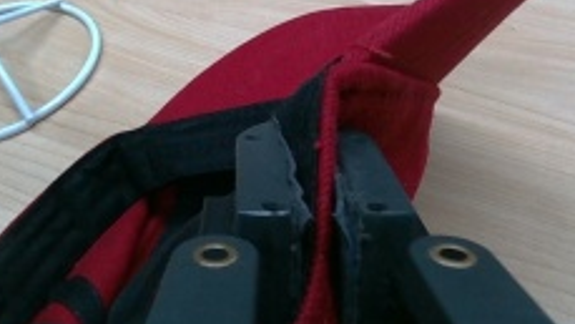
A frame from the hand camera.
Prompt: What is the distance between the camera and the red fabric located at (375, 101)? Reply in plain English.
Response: I'd estimate 5.1 inches.

